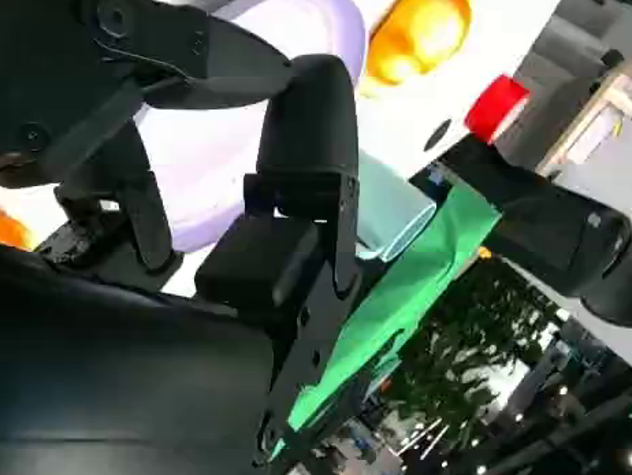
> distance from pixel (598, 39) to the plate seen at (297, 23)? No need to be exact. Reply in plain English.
A string stretched from pixel (598, 39) to the plate seen at (297, 23) would measure 244 centimeters.
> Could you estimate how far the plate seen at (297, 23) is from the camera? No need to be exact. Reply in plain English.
From the lens, the plate seen at (297, 23) is about 31 centimeters away.
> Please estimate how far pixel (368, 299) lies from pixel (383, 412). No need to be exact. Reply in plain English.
Pixel (368, 299) and pixel (383, 412) are 372 centimeters apart.
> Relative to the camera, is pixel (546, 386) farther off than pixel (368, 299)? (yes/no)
yes
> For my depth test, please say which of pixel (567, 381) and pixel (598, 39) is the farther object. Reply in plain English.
Of pixel (567, 381) and pixel (598, 39), the camera is farther from pixel (567, 381).
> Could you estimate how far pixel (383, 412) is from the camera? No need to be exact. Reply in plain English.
Measured from the camera, pixel (383, 412) is 451 centimeters away.
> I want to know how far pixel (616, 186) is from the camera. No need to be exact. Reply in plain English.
Pixel (616, 186) sits 235 centimeters from the camera.
